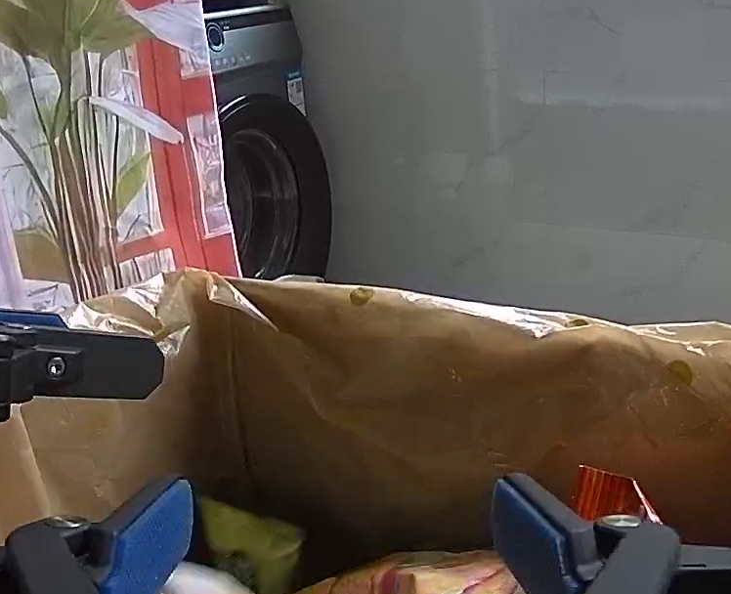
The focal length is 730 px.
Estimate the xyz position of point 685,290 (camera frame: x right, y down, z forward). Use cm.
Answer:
(63.5, -1.5, 135.2)

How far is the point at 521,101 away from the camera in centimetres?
134.1

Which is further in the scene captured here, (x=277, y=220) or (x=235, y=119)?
(x=277, y=220)

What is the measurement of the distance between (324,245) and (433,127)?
1.064ft

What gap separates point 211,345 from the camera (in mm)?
336

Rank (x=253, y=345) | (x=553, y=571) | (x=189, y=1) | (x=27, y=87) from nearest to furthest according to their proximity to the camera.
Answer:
(x=553, y=571) < (x=253, y=345) < (x=27, y=87) < (x=189, y=1)

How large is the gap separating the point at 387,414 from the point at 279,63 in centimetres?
119.7

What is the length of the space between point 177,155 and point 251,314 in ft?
1.685

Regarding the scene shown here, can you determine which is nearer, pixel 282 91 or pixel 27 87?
pixel 27 87

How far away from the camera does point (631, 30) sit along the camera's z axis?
119.9cm

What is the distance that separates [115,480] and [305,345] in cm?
10.4

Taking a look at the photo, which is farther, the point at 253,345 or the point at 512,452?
the point at 253,345

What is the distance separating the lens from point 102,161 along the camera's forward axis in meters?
0.697

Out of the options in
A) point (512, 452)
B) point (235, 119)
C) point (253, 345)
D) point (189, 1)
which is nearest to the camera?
point (512, 452)

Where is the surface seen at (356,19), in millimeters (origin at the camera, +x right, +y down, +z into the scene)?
(-16, -565, 1412)

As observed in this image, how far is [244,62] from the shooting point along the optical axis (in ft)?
4.140

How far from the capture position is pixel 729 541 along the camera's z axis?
23.2 cm

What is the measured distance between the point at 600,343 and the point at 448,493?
87mm

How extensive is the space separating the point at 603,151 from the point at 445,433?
115.9cm

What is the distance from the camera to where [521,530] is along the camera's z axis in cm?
11.1

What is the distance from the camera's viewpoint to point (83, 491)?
0.944 feet

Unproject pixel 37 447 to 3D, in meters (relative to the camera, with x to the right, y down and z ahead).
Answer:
(-0.131, 0.060, 0.266)

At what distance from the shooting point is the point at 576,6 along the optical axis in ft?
4.014
